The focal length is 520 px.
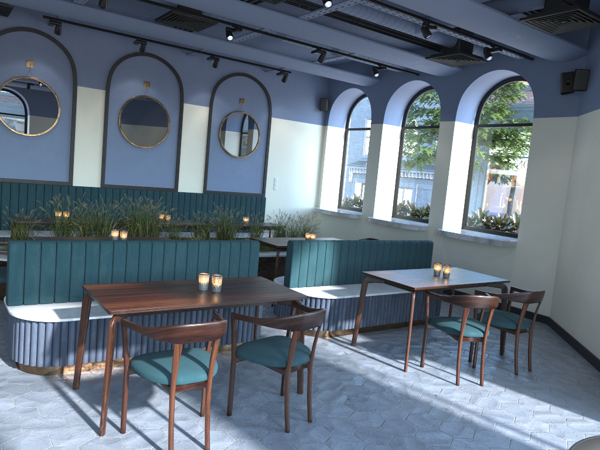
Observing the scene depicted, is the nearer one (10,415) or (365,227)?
(10,415)

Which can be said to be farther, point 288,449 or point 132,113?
point 132,113

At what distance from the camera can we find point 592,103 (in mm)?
6056

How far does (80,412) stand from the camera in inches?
132

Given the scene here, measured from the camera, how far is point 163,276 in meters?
4.64

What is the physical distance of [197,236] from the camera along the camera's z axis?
281 inches

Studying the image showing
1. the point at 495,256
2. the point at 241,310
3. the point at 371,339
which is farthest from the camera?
the point at 495,256

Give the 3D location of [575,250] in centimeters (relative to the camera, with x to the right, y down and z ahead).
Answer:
(323, 30, 609)

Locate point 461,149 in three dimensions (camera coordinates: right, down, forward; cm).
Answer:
(255, -120, 822)

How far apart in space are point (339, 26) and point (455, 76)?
6.42ft

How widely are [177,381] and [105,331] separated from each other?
1.36 metres

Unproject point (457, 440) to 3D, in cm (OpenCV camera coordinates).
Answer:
(105, 143, 344)

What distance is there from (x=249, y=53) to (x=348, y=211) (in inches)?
147

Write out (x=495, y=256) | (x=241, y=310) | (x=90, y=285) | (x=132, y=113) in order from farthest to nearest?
1. (x=132, y=113)
2. (x=495, y=256)
3. (x=241, y=310)
4. (x=90, y=285)

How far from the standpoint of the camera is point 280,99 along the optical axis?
10034mm

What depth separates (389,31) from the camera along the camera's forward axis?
24.4ft

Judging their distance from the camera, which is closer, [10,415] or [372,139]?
[10,415]

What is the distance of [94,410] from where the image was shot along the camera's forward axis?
3396 mm

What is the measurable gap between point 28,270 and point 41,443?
4.95ft

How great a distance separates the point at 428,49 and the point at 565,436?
6.53 metres

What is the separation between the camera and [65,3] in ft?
20.8

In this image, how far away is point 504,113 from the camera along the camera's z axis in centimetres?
791

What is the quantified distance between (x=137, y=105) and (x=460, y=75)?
5159 millimetres
